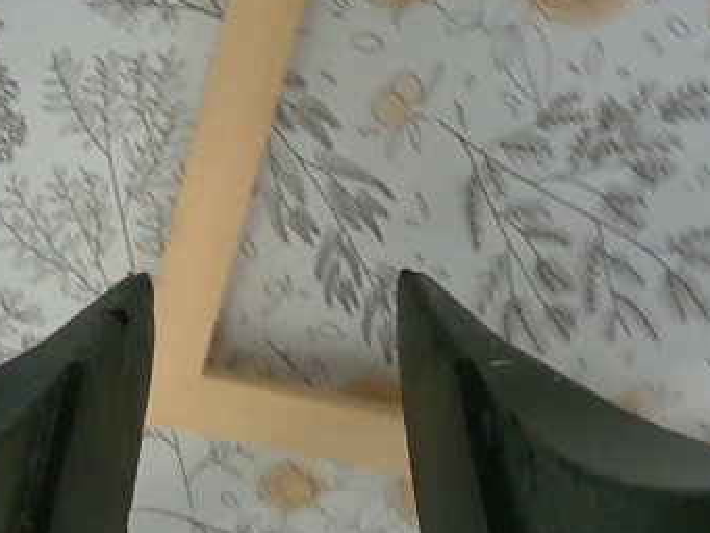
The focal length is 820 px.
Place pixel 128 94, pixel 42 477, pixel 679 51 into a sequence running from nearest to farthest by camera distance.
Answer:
pixel 42 477
pixel 128 94
pixel 679 51

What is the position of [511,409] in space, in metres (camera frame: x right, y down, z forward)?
(0.016, 0.015, 0.089)

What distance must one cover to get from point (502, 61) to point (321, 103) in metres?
0.057

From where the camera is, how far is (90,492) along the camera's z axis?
0.100 meters

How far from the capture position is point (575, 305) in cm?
28.2

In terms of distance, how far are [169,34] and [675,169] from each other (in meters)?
0.167

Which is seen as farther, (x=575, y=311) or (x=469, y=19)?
(x=575, y=311)

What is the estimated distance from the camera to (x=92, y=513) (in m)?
0.101

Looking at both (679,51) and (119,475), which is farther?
(679,51)

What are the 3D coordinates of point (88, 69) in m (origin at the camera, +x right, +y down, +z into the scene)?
(-0.078, -0.058, 0.230)

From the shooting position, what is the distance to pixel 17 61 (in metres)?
0.226

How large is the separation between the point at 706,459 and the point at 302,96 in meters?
0.187

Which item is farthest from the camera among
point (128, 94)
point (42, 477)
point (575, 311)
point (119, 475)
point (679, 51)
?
point (575, 311)

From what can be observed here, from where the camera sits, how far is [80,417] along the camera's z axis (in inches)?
3.64

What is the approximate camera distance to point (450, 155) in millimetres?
257

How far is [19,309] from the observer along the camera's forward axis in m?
0.251

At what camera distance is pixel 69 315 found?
254 mm

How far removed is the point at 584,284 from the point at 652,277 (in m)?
0.024

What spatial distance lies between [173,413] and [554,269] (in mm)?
131

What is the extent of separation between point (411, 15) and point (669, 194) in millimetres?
105

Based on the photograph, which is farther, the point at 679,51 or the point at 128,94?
the point at 679,51

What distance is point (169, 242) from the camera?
0.758 feet

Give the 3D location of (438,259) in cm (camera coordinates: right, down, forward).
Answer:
(2.6, -0.3, 26.8)
